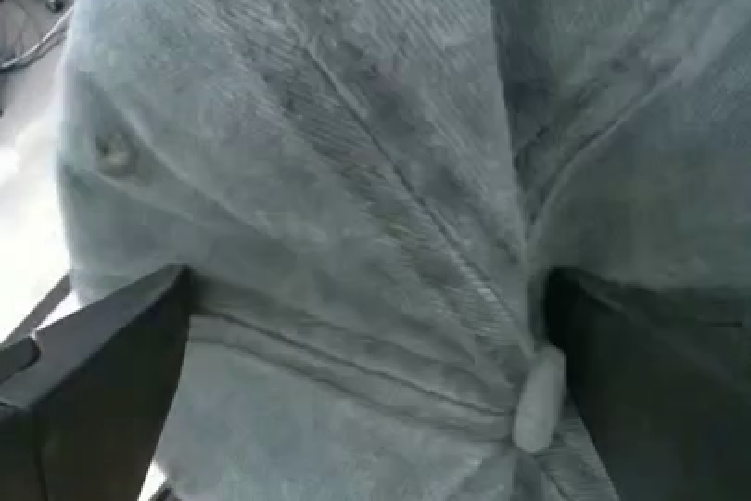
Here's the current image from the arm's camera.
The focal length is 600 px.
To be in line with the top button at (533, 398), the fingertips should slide 0.024 metres to the right.
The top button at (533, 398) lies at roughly 0.093 metres from the camera.
